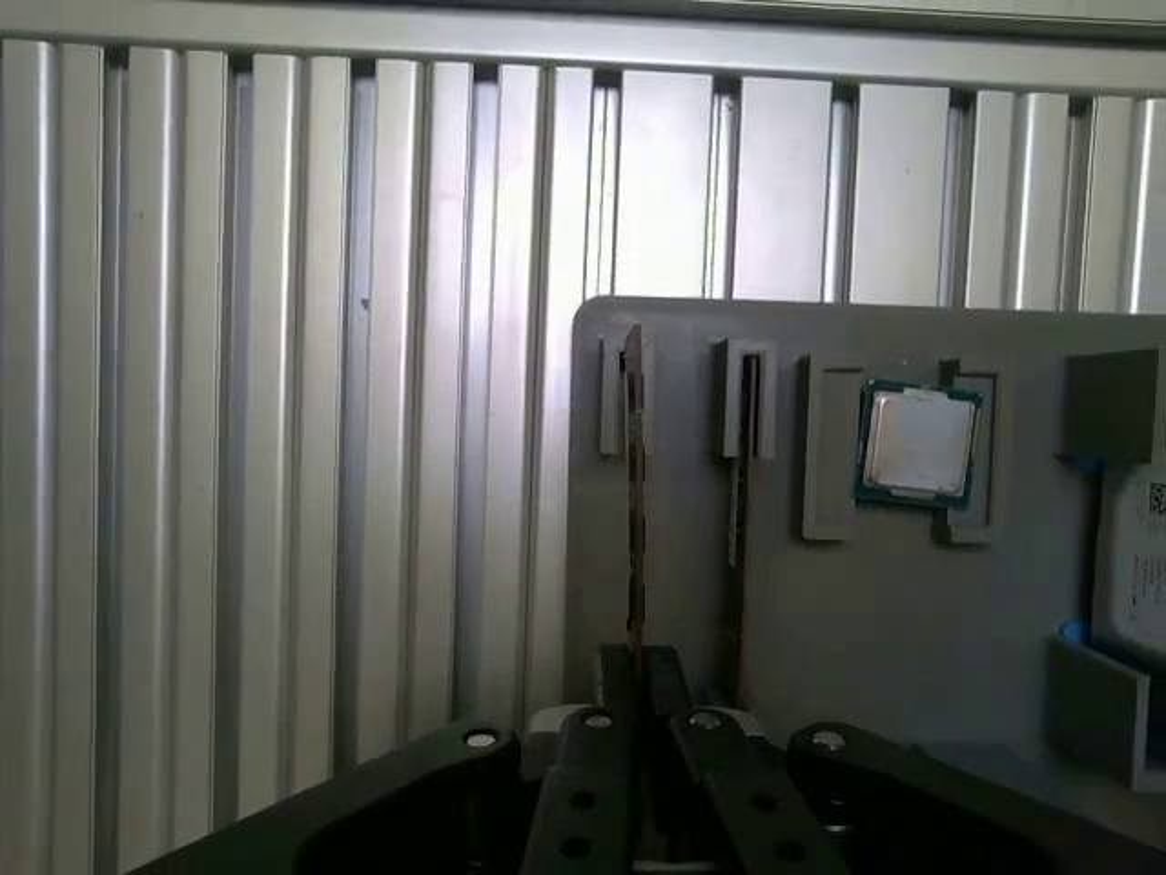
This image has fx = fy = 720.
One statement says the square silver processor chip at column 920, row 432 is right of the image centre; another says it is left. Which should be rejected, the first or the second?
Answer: The second
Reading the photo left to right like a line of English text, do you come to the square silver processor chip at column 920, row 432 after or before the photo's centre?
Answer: After
